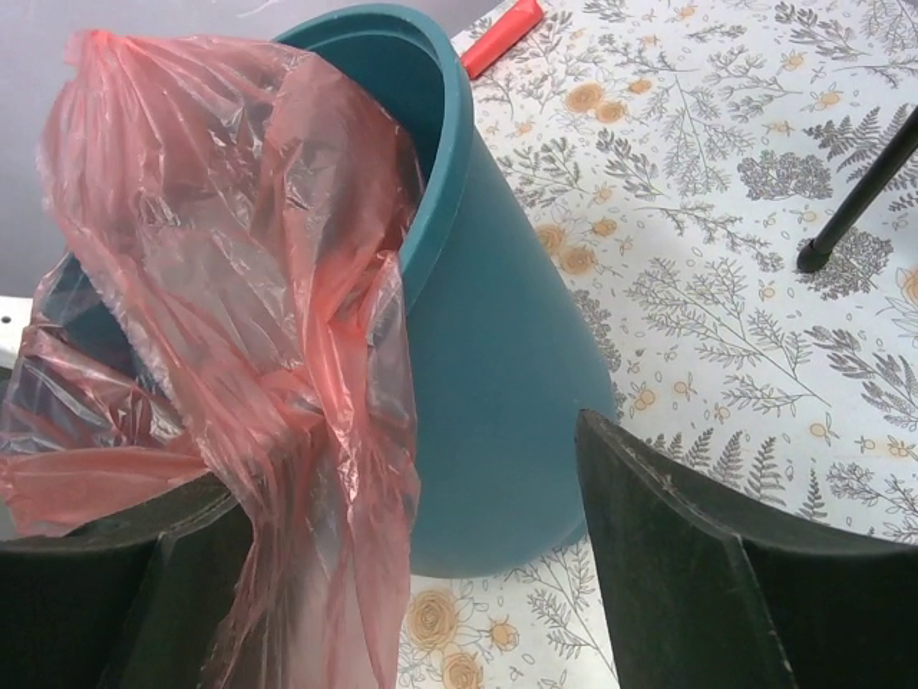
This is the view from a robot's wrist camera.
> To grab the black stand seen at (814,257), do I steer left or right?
right
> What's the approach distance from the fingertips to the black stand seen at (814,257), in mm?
roughly 221 millimetres
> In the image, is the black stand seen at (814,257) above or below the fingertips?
above
